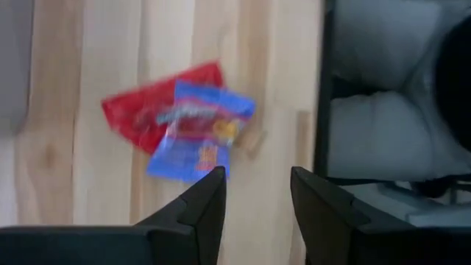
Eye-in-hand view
1. If the blue candy packet at (x=210, y=114) tows the red packet at (x=133, y=107) behind it, which way is the pair heading in the image, right or left?
Right.
2. If a tool sits on the left side of the red packet at (x=133, y=107) in the camera's view and pushes it sideways, will the red packet at (x=133, y=107) move away from the gripper?
No.
